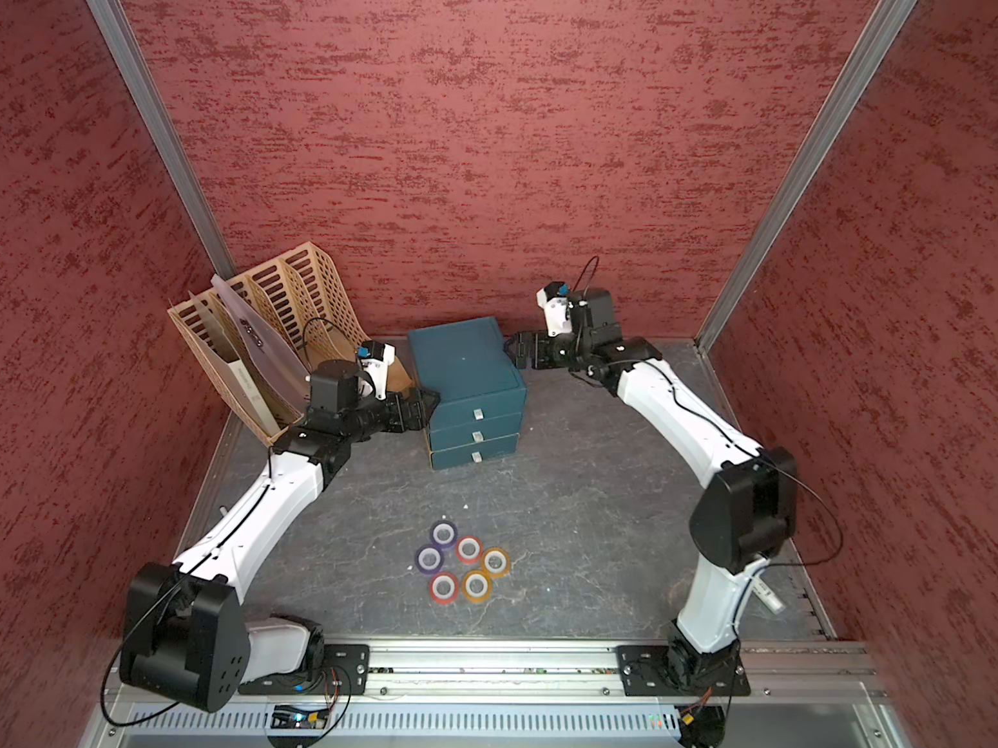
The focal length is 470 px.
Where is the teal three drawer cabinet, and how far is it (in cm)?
(476, 416), 85.0 cm
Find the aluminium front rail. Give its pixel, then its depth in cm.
(459, 674), 76.8 cm
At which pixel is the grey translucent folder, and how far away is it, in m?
(288, 374), 1.148 m
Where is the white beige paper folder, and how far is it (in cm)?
(230, 355), 78.6 cm
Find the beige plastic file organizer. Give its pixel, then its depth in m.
(261, 340), 1.071 m
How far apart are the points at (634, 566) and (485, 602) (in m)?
0.288
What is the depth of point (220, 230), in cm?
102.2
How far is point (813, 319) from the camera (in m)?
0.897
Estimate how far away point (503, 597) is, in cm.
83.0
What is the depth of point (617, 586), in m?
0.847
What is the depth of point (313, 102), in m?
0.824
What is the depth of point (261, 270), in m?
0.992
